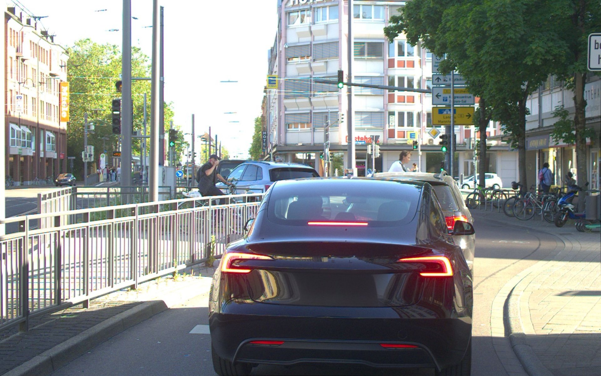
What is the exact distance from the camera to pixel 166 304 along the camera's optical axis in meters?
10.9

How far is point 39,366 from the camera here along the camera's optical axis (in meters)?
7.55

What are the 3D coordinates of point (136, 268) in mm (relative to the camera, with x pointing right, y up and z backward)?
(-1728, -896, -11471)

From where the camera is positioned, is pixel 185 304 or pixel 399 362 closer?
pixel 399 362

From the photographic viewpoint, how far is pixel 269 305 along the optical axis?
272 inches

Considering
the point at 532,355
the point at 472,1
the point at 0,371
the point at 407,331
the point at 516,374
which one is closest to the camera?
the point at 407,331

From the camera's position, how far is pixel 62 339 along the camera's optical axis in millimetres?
8672

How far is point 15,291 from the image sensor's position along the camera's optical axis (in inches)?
334

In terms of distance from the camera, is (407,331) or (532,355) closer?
(407,331)

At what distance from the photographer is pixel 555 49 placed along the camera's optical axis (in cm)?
2724

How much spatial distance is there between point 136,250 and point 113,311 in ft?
4.22

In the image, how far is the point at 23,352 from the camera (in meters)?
8.04

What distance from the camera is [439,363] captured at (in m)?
6.88

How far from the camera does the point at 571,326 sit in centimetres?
1039

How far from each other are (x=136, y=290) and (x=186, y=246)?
1.59 m

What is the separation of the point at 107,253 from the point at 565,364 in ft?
15.2

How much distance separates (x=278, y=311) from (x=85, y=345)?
2204 millimetres

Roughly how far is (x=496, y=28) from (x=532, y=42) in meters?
0.99

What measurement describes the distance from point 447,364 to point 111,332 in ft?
11.4

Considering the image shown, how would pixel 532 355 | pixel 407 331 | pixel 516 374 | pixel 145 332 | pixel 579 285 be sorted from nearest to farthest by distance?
pixel 407 331
pixel 516 374
pixel 532 355
pixel 145 332
pixel 579 285

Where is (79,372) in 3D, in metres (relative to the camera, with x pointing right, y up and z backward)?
(-1.62, -1.38, -7.91)

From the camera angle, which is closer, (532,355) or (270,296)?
(270,296)

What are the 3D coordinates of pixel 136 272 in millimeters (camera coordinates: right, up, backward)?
(-1734, -934, -11467)
